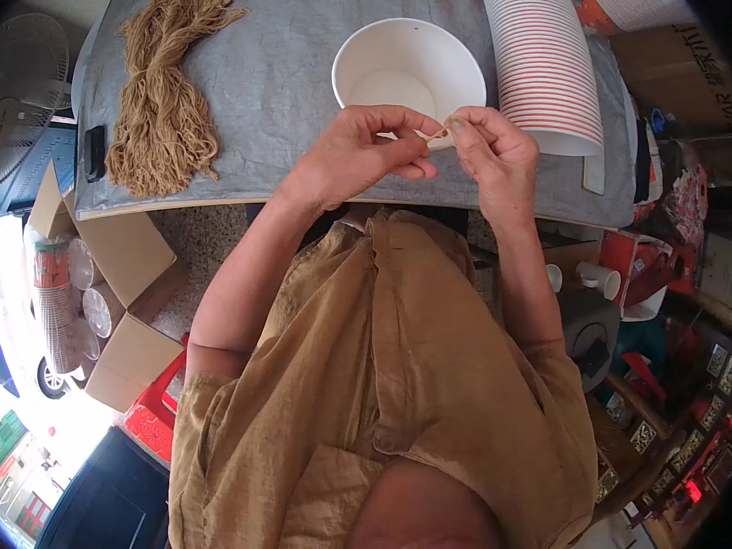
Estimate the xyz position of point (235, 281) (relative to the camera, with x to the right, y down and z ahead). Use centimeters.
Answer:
(-12.2, 0.7, 24.4)

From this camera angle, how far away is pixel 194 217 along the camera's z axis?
98.6 cm

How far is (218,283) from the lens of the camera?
251mm

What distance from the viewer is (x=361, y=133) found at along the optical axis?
0.690 feet

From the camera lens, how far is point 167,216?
0.957m

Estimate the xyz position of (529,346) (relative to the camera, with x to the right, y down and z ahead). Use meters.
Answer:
(0.214, 0.093, 0.313)

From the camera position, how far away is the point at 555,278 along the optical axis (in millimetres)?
622

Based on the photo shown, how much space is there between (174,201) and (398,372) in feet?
1.366

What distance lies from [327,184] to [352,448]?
0.629ft

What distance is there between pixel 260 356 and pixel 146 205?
0.386 m

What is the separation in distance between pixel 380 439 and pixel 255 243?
18.7cm

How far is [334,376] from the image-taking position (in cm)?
20.0

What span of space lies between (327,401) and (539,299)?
0.864 ft

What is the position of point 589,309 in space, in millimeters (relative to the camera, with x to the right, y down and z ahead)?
(590, 93, 562)

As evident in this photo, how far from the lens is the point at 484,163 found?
0.697 feet

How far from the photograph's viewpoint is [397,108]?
0.215 m

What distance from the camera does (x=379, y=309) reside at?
0.250 metres
